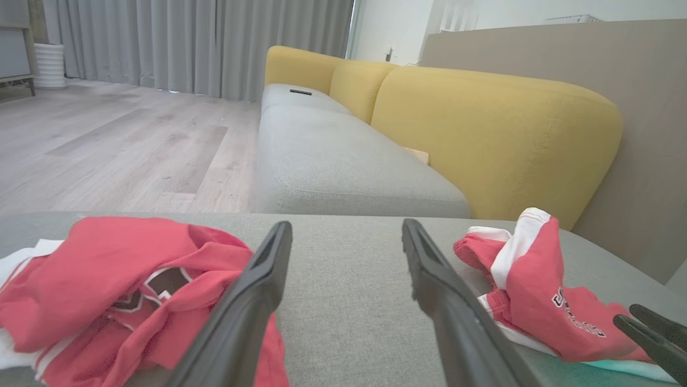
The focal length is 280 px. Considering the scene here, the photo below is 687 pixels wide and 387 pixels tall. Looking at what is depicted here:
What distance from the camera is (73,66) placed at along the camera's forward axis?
288.9 cm

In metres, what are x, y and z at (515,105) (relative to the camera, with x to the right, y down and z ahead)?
(0.456, -0.235, 0.740)

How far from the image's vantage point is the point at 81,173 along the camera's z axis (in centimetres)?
114.9

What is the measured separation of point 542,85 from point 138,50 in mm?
3775

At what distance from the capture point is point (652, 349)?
20.1 cm

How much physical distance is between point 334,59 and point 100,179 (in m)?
2.190

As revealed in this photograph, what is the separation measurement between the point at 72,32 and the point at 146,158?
2.677m

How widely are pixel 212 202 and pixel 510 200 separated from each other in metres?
1.050

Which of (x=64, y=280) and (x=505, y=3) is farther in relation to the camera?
(x=505, y=3)

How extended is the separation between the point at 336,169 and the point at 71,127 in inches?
73.43

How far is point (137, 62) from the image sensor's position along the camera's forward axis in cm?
304.3

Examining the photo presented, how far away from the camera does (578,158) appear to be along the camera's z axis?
2.257 feet

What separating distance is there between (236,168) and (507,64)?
1359 mm

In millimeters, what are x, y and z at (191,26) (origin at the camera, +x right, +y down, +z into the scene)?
(-1640, -1808, 3027)

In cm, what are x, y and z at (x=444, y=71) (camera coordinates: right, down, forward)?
(40.9, -49.1, 113.7)

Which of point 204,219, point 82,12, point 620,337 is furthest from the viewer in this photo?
point 82,12

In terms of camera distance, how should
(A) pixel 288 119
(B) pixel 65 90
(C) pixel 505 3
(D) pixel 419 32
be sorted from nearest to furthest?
(A) pixel 288 119, (C) pixel 505 3, (D) pixel 419 32, (B) pixel 65 90

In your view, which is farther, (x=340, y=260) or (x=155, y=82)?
(x=155, y=82)

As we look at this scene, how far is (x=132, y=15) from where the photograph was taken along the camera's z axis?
2.860 metres

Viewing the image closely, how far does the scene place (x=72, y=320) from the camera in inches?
5.95

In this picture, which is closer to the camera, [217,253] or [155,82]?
[217,253]

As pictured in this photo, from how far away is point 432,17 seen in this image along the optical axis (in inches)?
67.91

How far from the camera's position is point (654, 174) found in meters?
0.665
